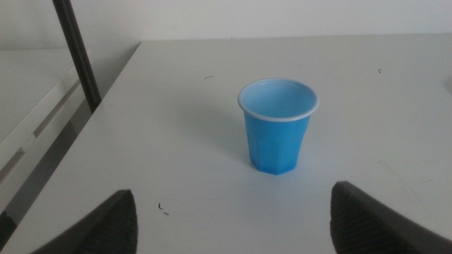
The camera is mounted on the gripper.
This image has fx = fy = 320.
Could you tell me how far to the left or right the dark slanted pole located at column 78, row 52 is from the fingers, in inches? 7.8 left
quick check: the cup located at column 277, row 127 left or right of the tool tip right
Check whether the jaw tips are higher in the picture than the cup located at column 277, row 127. no
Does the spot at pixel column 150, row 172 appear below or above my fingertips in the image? above
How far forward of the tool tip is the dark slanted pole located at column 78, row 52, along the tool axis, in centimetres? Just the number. 33.2
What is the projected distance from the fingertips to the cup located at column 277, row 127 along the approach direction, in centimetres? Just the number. 16.3
